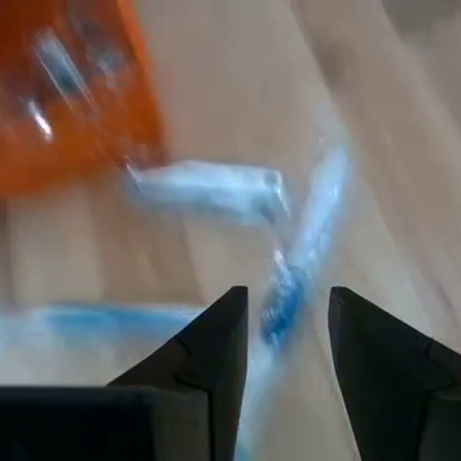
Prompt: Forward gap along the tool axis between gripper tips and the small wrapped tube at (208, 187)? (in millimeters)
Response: 99

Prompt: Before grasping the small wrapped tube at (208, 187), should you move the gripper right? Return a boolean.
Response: False

